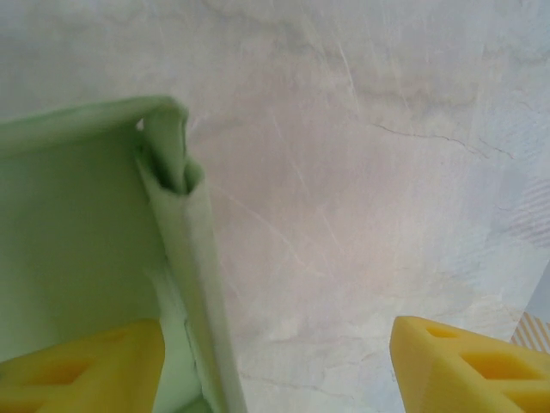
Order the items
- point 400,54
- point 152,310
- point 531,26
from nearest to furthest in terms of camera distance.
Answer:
point 152,310 < point 400,54 < point 531,26

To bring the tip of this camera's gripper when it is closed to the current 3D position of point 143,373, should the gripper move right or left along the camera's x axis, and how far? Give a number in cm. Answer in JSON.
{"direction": "left", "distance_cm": 3.2}

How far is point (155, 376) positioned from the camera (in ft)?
0.290

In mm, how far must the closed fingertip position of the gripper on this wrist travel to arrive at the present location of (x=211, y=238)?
34

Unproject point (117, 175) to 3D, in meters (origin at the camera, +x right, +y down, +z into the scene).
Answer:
(-0.037, -0.008, 0.081)

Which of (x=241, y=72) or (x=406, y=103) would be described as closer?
(x=241, y=72)

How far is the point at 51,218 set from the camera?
76mm

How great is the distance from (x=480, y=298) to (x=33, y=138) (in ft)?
1.055

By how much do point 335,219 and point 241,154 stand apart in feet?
0.177

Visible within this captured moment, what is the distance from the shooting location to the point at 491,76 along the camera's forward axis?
0.174m

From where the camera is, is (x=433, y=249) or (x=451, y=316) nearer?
(x=433, y=249)

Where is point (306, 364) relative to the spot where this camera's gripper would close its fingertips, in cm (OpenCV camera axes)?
(1.5, 3.9, 6.6)

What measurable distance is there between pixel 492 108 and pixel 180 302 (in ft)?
0.628

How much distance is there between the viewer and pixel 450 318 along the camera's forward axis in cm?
25.4

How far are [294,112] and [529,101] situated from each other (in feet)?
0.628

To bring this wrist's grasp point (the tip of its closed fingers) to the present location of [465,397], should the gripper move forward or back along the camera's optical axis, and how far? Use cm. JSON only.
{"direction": "back", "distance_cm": 3.4}

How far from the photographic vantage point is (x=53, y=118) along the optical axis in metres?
0.071

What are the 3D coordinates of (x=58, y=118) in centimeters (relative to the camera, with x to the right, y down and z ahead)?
(-4.5, -1.9, 7.1)

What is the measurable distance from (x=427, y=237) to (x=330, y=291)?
2.96 inches

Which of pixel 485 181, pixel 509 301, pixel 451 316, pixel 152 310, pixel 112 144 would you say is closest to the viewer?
pixel 112 144

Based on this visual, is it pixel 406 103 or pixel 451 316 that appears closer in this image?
pixel 406 103

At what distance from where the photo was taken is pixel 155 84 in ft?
0.267

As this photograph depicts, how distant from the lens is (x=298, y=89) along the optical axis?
106mm

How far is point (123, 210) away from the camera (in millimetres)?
85

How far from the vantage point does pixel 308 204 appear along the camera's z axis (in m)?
0.125

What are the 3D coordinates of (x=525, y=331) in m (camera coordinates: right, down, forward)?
(0.319, 0.155, 0.420)

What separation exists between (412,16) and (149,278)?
0.130 meters
